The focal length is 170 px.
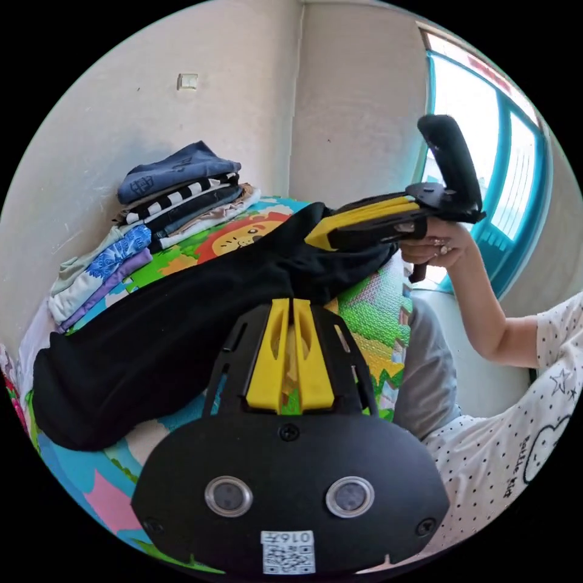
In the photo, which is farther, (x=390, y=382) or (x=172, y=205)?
(x=172, y=205)

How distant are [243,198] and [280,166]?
89.2cm

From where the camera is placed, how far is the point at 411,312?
10.25 inches

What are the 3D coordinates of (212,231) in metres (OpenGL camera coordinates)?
(-0.241, 0.197, -0.452)

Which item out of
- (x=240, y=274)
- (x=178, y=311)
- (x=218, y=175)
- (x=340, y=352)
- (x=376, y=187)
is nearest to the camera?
(x=340, y=352)

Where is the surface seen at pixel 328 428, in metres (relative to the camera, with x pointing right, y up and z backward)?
(0.012, -0.043, -0.046)

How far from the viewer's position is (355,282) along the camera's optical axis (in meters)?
0.281

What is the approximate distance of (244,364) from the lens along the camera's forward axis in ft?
0.241

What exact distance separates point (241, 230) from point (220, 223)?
11.7cm

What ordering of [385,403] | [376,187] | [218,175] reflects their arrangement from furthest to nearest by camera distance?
1. [376,187]
2. [218,175]
3. [385,403]

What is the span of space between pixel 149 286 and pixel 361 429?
1.228 feet

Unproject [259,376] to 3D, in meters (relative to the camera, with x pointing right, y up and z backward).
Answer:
(-0.015, -0.035, -0.069)

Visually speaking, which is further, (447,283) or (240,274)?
(447,283)

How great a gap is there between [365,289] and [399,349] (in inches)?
4.68

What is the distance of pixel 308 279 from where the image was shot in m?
0.269

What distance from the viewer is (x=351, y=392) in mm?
62

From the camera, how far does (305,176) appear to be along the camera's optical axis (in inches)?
47.31

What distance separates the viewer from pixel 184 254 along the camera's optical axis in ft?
1.178

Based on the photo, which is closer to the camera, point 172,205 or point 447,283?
point 172,205

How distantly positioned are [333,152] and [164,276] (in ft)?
4.442

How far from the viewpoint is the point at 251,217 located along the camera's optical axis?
20.21 inches

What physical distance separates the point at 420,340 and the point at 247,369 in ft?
1.090

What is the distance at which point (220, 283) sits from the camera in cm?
26.4
